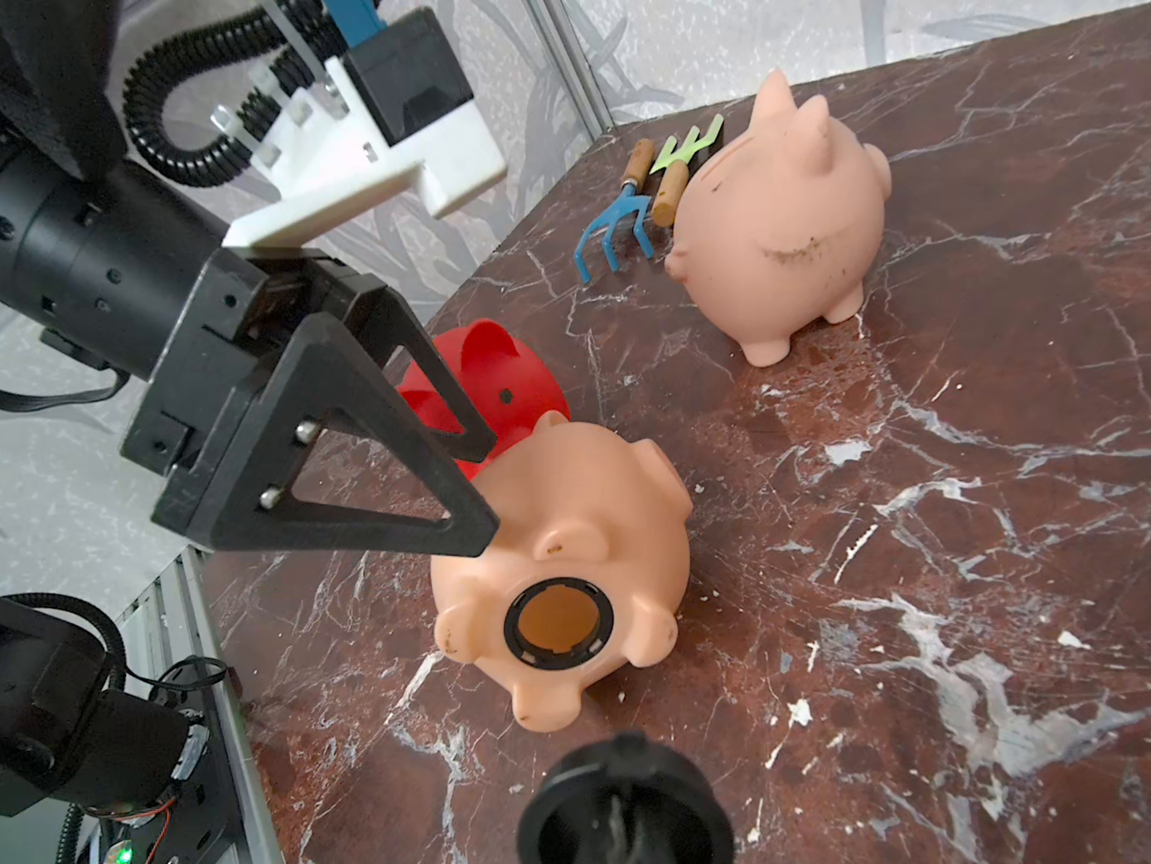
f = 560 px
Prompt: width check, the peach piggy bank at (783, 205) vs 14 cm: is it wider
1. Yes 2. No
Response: 2

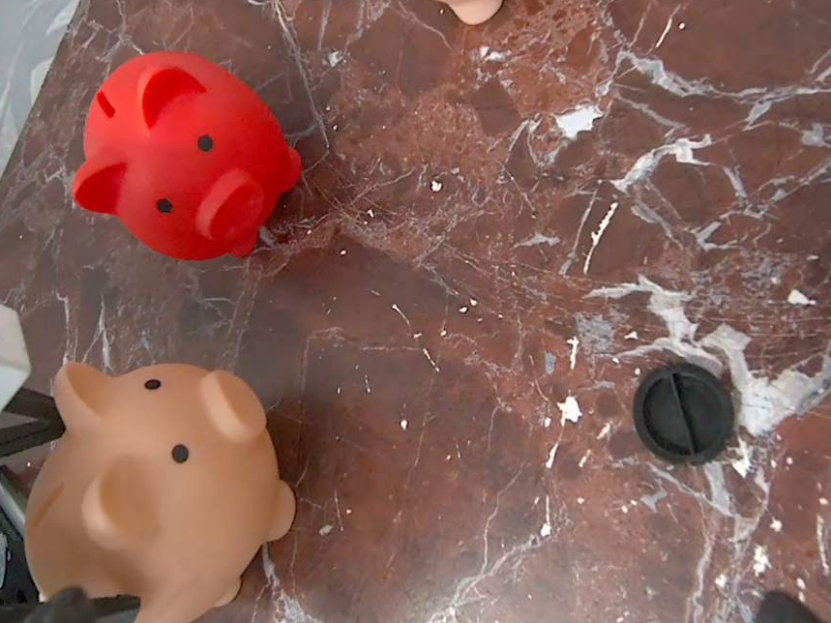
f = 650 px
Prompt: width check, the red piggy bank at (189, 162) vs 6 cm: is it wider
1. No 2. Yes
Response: 2

